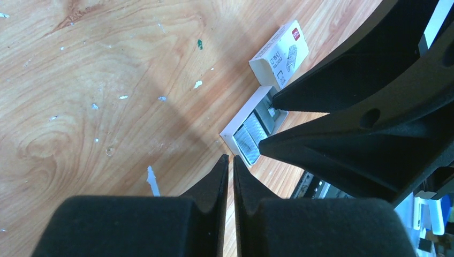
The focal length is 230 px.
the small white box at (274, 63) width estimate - 3.2 cm.
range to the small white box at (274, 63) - 16.9 cm.
